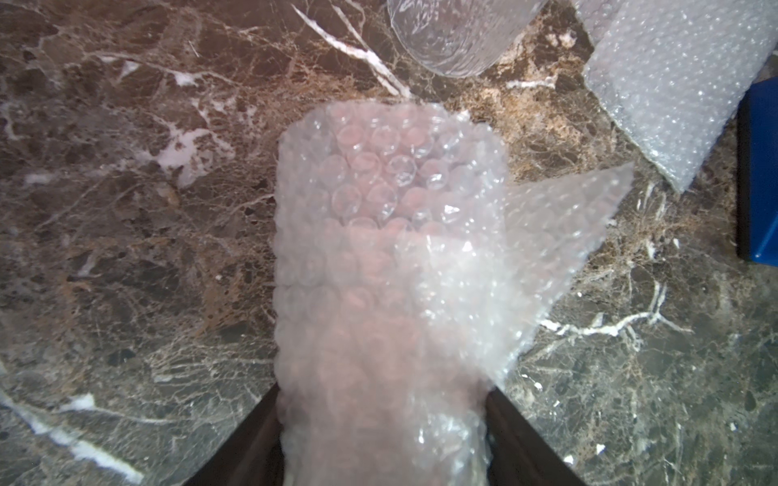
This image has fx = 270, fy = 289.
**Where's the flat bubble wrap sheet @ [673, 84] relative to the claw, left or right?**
The lateral correction needed for the flat bubble wrap sheet @ [673, 84] is to the right.

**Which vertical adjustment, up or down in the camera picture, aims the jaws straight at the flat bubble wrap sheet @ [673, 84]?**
In image space, the end effector points at the flat bubble wrap sheet @ [673, 84] after moving up.

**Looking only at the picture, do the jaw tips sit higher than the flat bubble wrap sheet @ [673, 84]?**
No.

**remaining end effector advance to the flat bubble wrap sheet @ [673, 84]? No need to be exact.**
The remaining forward travel before the fingers are even with the flat bubble wrap sheet @ [673, 84] is 178 mm.

